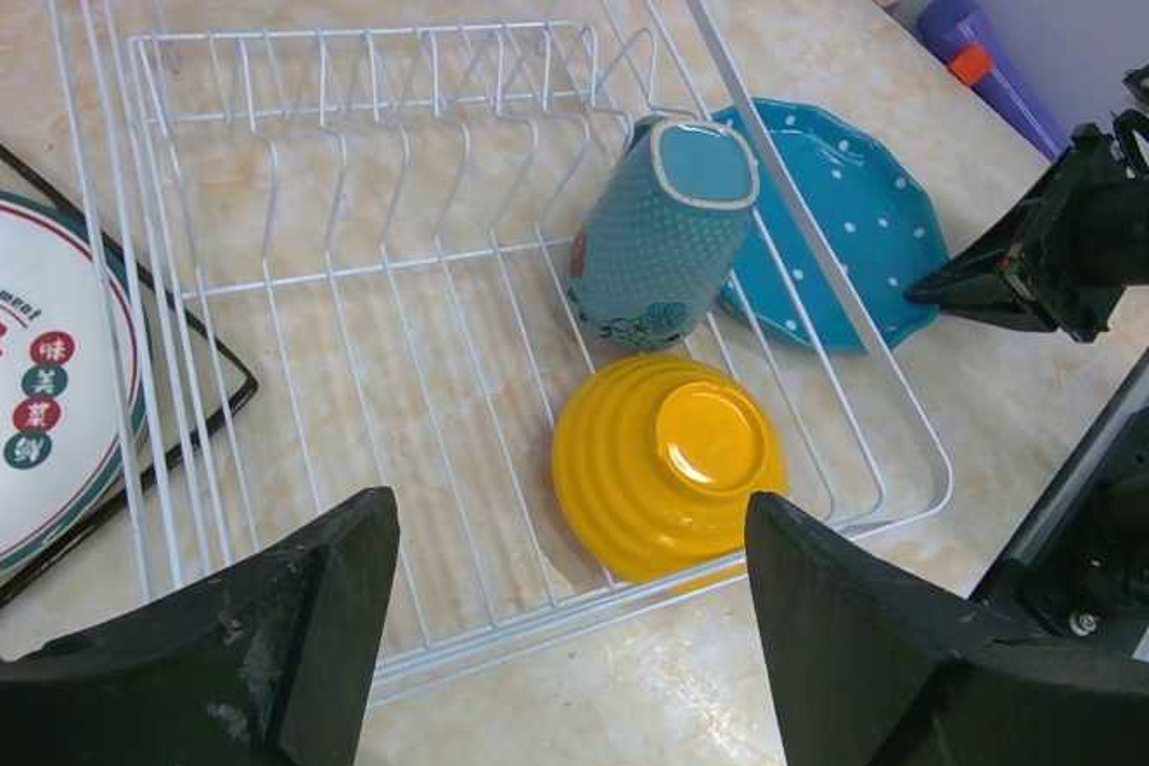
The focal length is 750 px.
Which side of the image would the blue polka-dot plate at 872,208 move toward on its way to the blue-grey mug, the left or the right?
Left.
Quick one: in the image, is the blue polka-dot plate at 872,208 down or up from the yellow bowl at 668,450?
Up.
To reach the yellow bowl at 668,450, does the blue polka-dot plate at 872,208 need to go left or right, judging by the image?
Left.
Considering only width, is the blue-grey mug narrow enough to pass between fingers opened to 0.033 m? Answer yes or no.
No.
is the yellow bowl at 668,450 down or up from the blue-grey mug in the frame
Down.
